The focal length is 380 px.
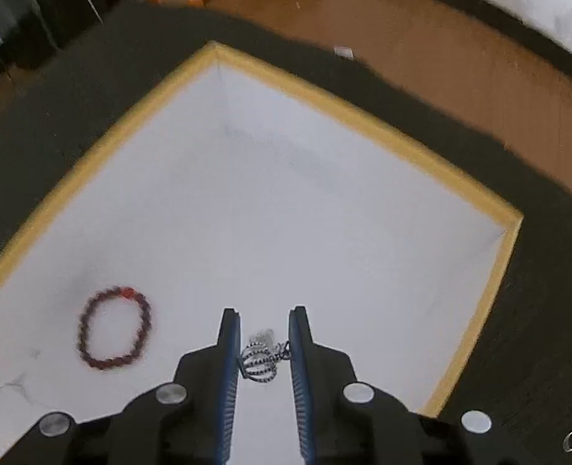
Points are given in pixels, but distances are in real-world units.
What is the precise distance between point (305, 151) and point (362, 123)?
70 millimetres

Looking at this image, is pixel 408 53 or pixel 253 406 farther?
pixel 408 53

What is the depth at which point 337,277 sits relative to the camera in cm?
29.4

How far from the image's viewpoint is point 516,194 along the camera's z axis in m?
0.342

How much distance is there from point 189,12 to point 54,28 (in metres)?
0.627

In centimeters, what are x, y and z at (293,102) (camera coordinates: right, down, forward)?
(0.5, -8.9, 25.1)

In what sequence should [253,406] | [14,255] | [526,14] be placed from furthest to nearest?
[526,14], [253,406], [14,255]

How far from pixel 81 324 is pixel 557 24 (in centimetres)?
159.5

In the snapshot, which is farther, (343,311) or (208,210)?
(208,210)

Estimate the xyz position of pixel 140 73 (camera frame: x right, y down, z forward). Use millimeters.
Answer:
(-162, -178, 380)

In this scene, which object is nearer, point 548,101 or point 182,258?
point 182,258

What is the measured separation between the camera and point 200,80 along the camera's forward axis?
0.850 ft

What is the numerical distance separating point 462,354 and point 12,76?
1.410 meters

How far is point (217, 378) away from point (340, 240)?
227mm

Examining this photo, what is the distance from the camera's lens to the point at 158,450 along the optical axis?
62 millimetres

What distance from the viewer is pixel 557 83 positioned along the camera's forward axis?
3.562 feet

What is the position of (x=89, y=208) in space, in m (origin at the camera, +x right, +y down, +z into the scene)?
(-0.132, -0.016, 0.233)

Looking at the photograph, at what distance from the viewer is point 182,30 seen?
0.414 metres

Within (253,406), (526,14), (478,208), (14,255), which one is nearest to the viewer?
(14,255)

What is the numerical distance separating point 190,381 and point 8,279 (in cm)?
18.2

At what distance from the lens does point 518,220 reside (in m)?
0.202

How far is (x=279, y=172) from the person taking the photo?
326 mm

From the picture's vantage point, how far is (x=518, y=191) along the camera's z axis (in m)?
0.343
